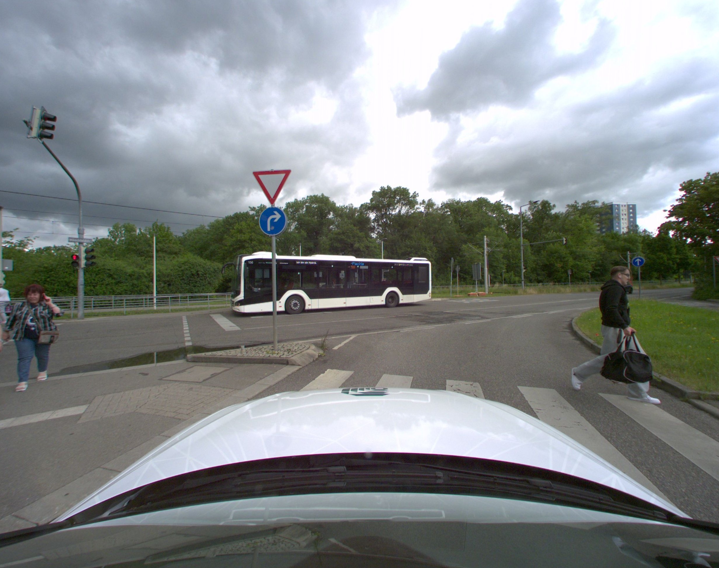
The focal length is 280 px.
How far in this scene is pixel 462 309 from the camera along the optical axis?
15.6 m

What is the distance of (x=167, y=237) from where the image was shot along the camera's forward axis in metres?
48.9

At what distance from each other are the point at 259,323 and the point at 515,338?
8.73 meters

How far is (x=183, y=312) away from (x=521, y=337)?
17.3 meters

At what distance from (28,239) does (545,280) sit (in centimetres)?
8426

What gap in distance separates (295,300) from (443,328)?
7.60 m

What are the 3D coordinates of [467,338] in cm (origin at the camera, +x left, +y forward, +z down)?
(-294, 767, 144)

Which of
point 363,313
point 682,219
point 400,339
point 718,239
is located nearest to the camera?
point 400,339

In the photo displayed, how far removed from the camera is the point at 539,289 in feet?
107

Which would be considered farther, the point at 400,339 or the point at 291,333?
the point at 291,333

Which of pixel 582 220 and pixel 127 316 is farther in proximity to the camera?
pixel 582 220

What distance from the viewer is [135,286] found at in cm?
2758

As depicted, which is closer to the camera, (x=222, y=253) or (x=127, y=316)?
(x=127, y=316)

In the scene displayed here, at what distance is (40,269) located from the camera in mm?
23460

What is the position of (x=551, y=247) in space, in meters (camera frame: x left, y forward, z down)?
(-44.85, 65.69, -8.34)

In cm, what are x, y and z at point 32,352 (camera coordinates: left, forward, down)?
(497, 438, 102)

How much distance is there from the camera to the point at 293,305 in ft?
46.1

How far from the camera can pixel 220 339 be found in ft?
25.9

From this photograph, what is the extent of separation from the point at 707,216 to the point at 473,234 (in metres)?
41.6

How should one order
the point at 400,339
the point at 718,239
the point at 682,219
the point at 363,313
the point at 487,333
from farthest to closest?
the point at 682,219, the point at 718,239, the point at 363,313, the point at 487,333, the point at 400,339

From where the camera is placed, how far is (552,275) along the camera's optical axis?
229ft

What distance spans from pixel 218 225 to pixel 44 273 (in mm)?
46110

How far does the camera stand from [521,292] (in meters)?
30.9
